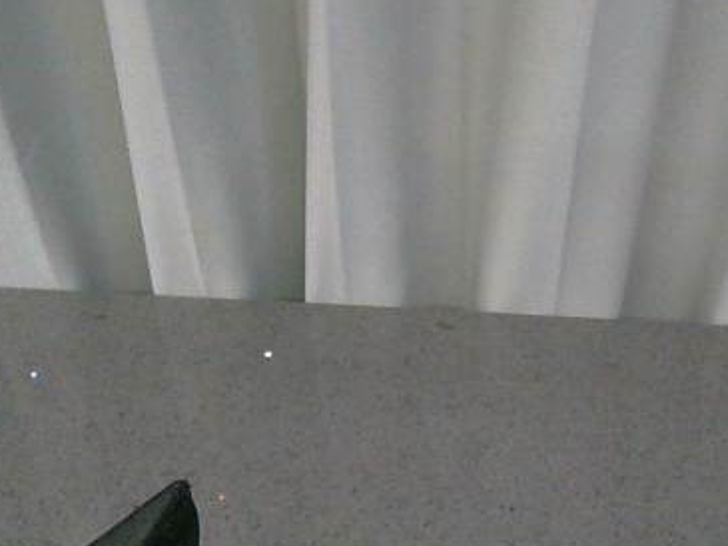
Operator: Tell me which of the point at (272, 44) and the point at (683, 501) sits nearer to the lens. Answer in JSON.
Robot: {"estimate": "point at (683, 501)"}
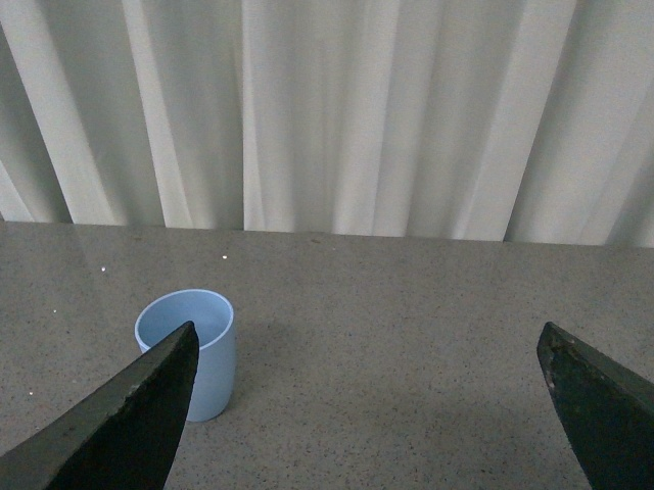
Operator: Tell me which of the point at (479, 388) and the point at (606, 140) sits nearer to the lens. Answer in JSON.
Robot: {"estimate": "point at (479, 388)"}
